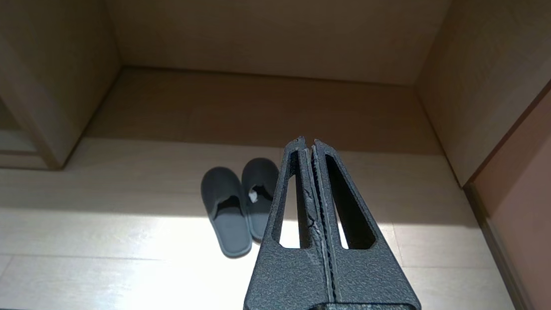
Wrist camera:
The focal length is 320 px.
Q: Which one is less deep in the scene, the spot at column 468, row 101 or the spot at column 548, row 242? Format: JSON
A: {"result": "spot at column 548, row 242"}
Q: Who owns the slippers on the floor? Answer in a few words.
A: Can't tell from the photo.
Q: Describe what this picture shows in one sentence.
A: A dark gripper points toward a pair of dark grey slippers on a light wood-look floor, with wooden panels around the space and part of the floor in shadow.
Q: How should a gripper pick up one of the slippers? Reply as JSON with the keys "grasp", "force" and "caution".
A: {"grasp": "pinch one edge of the slipper near its opening", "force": "gentle", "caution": "the other slipper is right beside it, so avoid pushing or catching it"}
